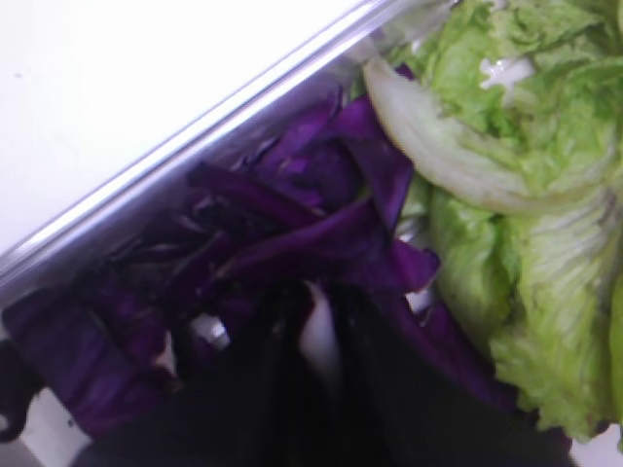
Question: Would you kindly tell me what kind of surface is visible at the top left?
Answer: It is a plain white surface.

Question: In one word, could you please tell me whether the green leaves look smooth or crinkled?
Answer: Crinkled.

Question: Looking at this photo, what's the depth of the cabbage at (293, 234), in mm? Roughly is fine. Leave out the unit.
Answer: 101

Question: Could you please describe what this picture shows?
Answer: A close-up view shows pieces of purple cabbage beside leafy green vegetables in a clear container, with a dark, blurry gripper at the bottom edge.

